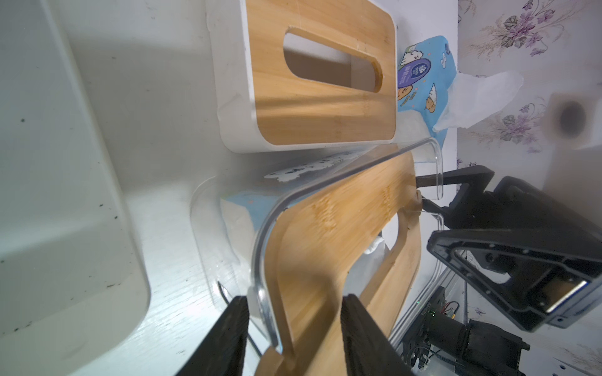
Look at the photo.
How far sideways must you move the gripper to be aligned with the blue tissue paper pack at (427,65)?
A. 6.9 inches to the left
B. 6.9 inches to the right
B.
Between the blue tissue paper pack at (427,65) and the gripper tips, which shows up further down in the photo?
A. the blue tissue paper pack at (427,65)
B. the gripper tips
B.
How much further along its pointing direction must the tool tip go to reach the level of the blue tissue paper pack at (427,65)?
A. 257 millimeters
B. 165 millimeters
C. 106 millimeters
A.
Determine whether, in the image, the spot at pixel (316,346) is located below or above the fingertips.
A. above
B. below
B.
